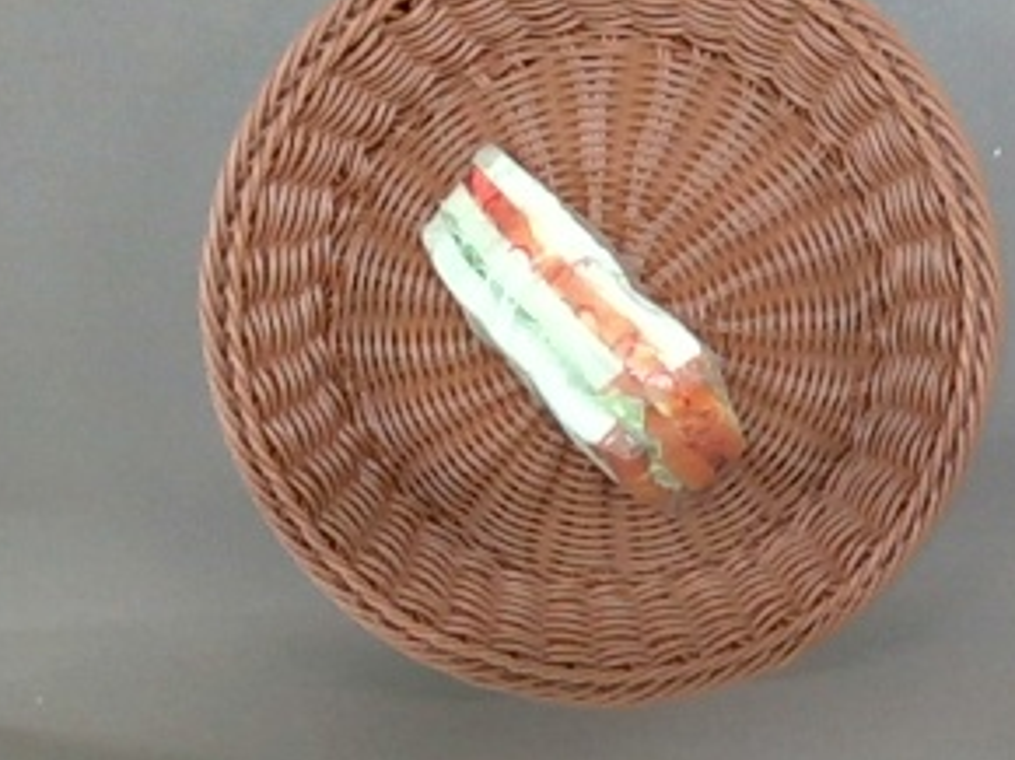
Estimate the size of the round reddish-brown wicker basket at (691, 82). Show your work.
True size ≈ 28.7 cm
Edges: (319, 20), (883, 584)
Size in pixels = √((883 - 319)² + (584 - 20)²) = 798 px
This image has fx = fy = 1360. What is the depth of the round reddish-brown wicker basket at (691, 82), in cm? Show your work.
Depth = focal length × true size / size in pixels = 1360 × 28.7 / 798 = 48.9 cm
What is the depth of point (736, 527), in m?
0.554
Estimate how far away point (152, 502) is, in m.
0.564
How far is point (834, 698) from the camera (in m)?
0.588
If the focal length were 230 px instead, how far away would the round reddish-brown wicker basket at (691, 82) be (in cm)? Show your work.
Depth = focal length × true size / size in pixels = 230 × 28.7 / 798 = 8.3 cm
